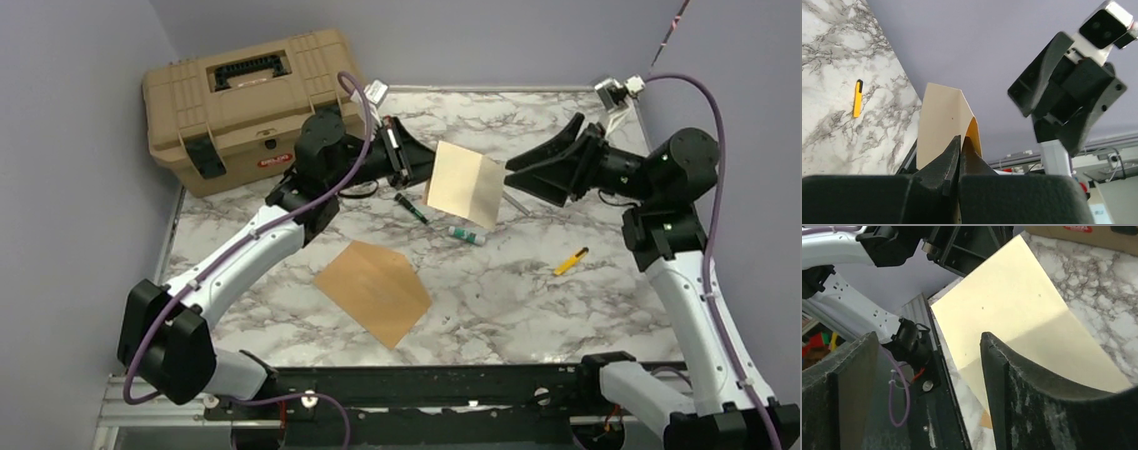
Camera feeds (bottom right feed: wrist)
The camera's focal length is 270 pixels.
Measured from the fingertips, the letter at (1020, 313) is 9.3 cm away.
